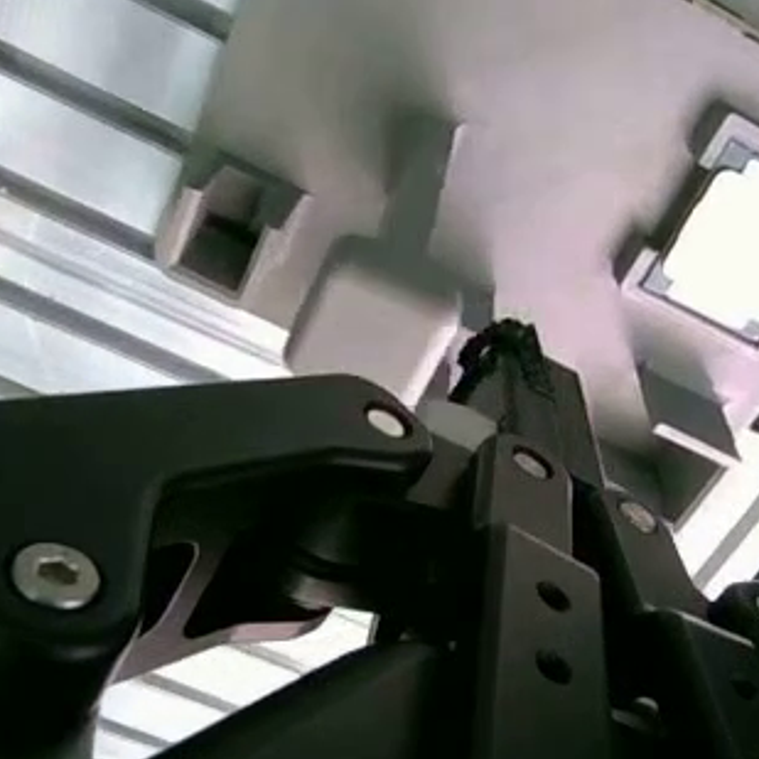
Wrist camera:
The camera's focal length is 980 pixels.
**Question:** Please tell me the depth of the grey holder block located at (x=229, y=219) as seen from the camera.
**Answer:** 31.5cm

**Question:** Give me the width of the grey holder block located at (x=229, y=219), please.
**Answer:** 3.5cm

